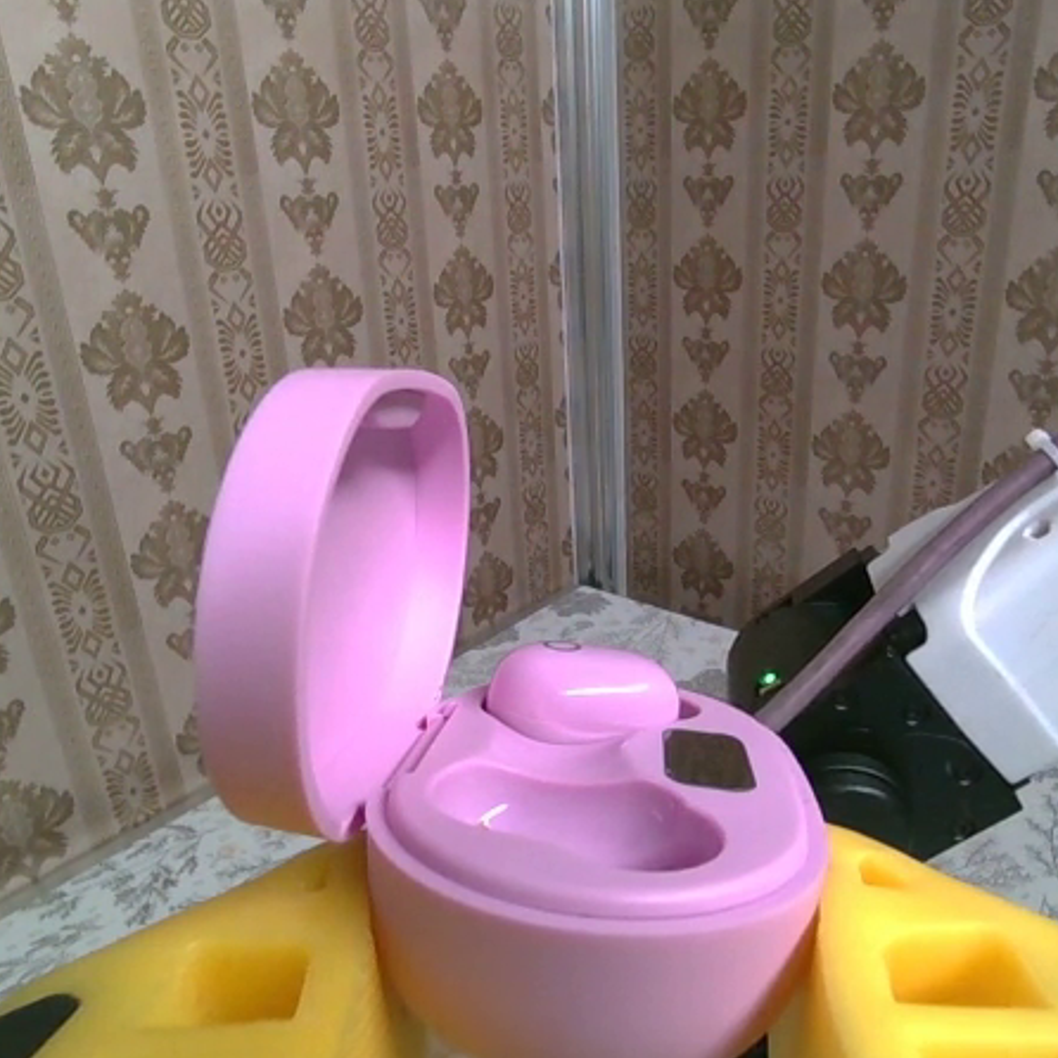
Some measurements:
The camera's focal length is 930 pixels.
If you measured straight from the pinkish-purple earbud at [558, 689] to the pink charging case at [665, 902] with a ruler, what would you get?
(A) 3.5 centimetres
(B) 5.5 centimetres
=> A
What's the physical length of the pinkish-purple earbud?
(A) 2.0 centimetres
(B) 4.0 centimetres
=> A
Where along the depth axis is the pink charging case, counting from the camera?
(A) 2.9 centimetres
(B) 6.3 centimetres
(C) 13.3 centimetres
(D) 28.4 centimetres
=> B
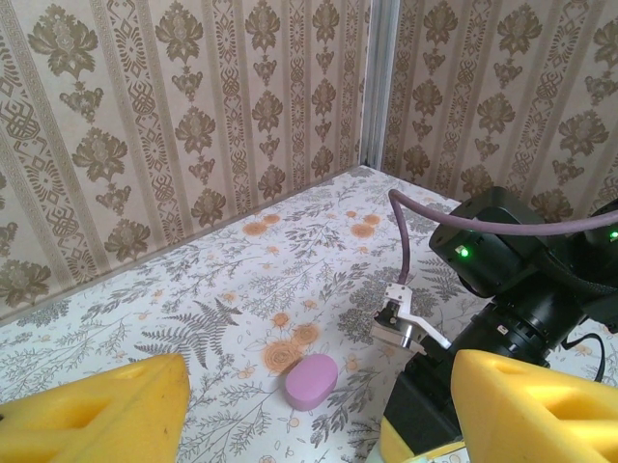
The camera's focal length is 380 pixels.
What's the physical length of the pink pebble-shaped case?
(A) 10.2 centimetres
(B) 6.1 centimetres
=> B
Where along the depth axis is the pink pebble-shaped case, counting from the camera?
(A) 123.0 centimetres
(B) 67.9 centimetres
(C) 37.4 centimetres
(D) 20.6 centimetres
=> C
